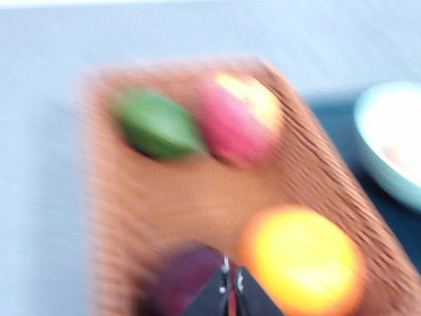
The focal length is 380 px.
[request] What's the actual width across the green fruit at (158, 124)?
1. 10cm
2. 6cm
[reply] 2
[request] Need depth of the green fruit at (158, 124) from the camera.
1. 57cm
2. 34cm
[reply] 2
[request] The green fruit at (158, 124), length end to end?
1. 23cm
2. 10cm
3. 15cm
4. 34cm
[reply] 2
